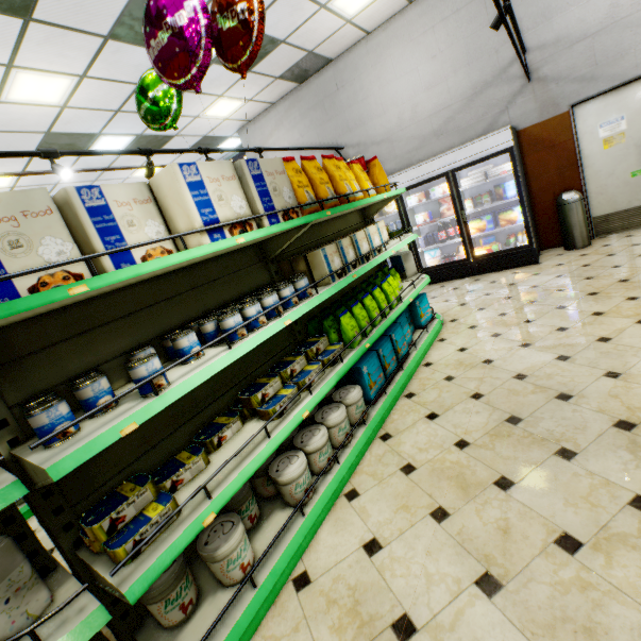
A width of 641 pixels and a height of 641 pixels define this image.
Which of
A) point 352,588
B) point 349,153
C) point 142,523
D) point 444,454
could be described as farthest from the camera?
point 349,153

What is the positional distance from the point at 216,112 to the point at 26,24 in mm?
4148

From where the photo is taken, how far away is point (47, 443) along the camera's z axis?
1.40 metres

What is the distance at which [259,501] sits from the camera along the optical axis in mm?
2484

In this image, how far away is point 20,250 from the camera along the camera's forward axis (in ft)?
4.73

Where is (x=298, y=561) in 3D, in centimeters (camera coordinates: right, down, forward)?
(-14, 145, 209)

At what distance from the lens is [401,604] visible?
66.4 inches

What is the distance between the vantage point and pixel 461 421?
2765 mm

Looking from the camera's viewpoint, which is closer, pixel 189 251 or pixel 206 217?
pixel 189 251

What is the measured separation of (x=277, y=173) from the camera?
2.46m

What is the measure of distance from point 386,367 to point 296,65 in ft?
21.7

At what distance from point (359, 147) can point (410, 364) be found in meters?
5.81

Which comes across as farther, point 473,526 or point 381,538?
point 381,538

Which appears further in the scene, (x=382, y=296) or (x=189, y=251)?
(x=382, y=296)

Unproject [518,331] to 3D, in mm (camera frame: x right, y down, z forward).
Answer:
(2229, 115, 3853)

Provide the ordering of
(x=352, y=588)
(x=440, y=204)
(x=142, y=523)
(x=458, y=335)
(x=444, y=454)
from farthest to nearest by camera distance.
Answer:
1. (x=440, y=204)
2. (x=458, y=335)
3. (x=444, y=454)
4. (x=352, y=588)
5. (x=142, y=523)

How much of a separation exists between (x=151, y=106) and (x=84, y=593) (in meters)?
3.38

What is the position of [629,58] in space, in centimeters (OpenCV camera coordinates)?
(458, -388, 497)

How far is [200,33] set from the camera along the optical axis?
2452 mm

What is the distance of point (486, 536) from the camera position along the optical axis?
1.85 m

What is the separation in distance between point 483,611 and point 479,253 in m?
5.91

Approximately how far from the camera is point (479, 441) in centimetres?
250

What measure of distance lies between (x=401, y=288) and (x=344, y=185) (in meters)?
1.59
